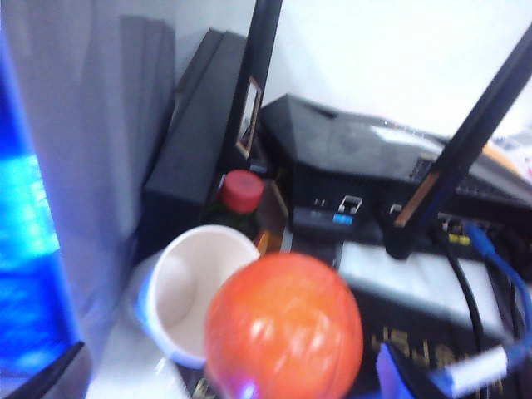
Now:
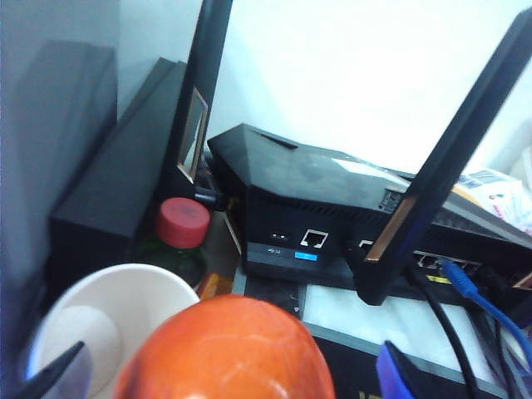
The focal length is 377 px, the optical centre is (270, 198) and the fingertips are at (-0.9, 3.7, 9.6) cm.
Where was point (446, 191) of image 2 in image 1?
[467, 167]
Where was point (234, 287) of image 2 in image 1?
[283, 243]
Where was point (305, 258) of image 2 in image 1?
[342, 220]
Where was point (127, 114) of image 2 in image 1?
[186, 86]
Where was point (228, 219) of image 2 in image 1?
[277, 185]
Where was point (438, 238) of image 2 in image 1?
[463, 203]
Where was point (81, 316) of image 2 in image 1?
[172, 265]
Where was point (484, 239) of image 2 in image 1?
[506, 205]
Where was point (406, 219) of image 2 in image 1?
[430, 190]
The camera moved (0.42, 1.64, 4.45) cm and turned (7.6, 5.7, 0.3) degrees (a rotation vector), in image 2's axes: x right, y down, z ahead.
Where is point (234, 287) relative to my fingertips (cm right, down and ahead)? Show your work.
Same point in image 1: (283, 243)
Lens distortion: small
Without the rotation = (283, 243) rotated by (-7.6, -5.7, -0.3) degrees = (246, 295)
Disparity in x = 246 - 234 = 12 px
Pixels from centre = 246 - 270 = -24 px
Depth = (focal length × move right - pixels from centre × move ahead) / disparity = (377 × 0.42 - (-24) × 4.45) / 12 = (158.34 - (-106.8)) / 12 = 265.14 / 12 = 22.1 cm
Right of the camera = (x - centre x) × depth / focal length = (234 - 270) × 22.1 / 377 = -2.1 cm
Down from the camera = (y - centre y) × depth / focal length = (287 - 198) × 22.1 / 377 = 5.2 cm
From the fingertips = (right, down, depth) - fingertips = (-2.1, 5.2, 22.1) - (-0.9, 3.7, 9.6) = (-1.2, 1.5, 12.5) cm
Between the fingers? no
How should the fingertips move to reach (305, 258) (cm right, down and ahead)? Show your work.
Same point in image 1: (342, 220)
Lens distortion: small, but the point shifts too little to triangulate reliably
Depth by eye ≈ 25.2 cm
Right of the camera = (x - centre x) × depth / focal length = (305 - 270) × 25.2 / 377 = 2.3 cm
Down from the camera = (y - centre y) × depth / focal length = (258 - 198) × 25.2 / 377 = 4.0 cm
From the fingertips = (right, down, depth) - fingertips = (2.3, 4.0, 25.2) - (-0.9, 3.7, 9.6) = (3.2, 0.3, 15.6) cm
Between the fingers? no
